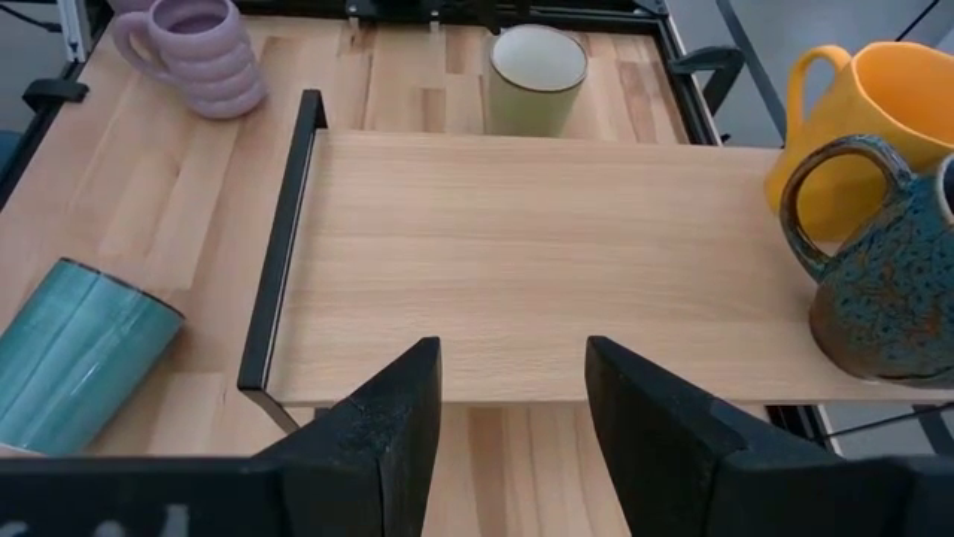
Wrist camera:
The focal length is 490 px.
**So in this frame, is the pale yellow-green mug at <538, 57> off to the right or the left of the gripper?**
right

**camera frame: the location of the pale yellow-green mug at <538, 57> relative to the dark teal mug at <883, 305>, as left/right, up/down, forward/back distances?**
144 mm to the left, 207 mm up, 195 mm forward

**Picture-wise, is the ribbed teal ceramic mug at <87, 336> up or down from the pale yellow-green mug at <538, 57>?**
down

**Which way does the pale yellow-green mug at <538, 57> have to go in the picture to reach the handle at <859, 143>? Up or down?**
down

